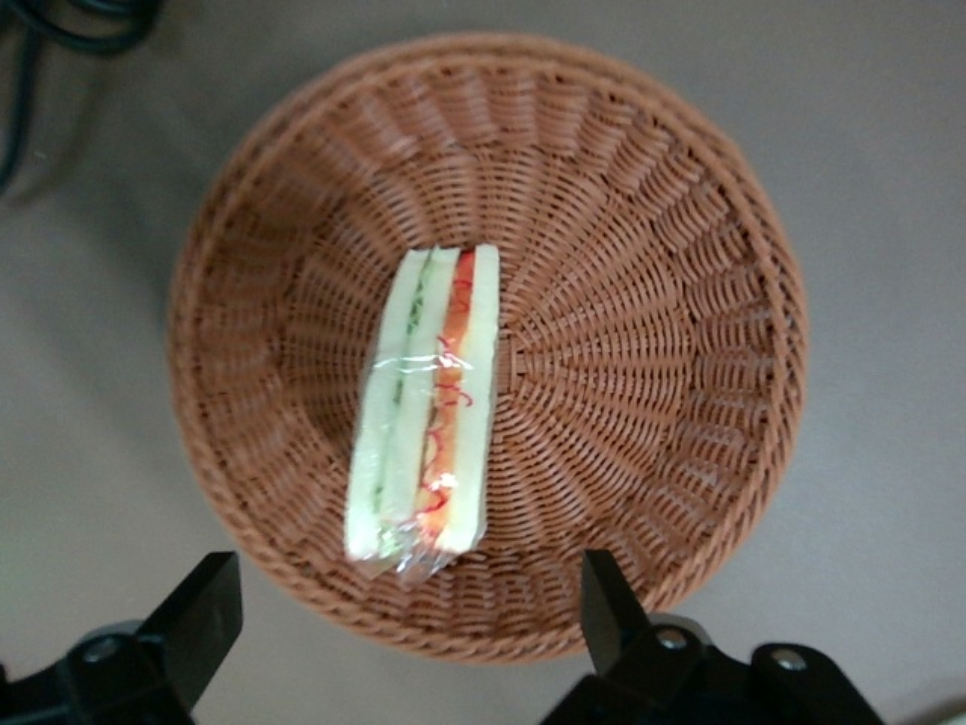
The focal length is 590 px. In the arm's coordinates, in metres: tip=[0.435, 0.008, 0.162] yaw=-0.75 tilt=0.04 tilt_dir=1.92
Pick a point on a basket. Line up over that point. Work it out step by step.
Basket: at (663, 302)
Going straight down, the gripper lands at: (458, 493)
Error right in the picture ~ 0.096 m
Error up in the picture ~ 0.065 m
Picture right, in the arm's axes = (cos(yaw), sin(yaw)) = (cos(-0.75), sin(-0.75)) = (0.732, -0.682)
Picture up, in the arm's axes = (-sin(yaw), cos(yaw)) = (0.682, 0.732)
Move = error right * picture right + error up * picture up = 0.096 * (0.732, -0.682) + 0.065 * (0.682, 0.732) = (0.115, -0.018) m
Goal = tip + move = (0.435, 0.008) + (0.115, -0.018) = (0.550, -0.010) m
Distance to move = sqrt(0.115**2 + (-0.018)**2) = 0.116 m
Lined up before moving (within 0.02 m)? 0.116 >= 0.02, so no
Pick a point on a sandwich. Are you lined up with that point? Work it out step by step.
Sandwich: at (426, 411)
Going straight down, the gripper lands at: (458, 493)
Error right in the picture ~ -0.015 m
Error up in the picture ~ 0.026 m
Picture right, in the arm's axes = (cos(yaw), sin(yaw)) = (cos(-0.75), sin(-0.75)) = (0.732, -0.682)
Picture up, in the arm's axes = (-sin(yaw), cos(yaw)) = (0.682, 0.732)
Move = error right * picture right + error up * picture up = -0.015 * (0.732, -0.682) + 0.026 * (0.682, 0.732) = (0.007, 0.029) m
Goal = tip + move = (0.435, 0.008) + (0.007, 0.029) = (0.442, 0.037) m
Distance to move = sqrt(0.007**2 + 0.029**2) = 0.030 m
Lined up (within 0.02 m)? 0.030 >= 0.02, so no
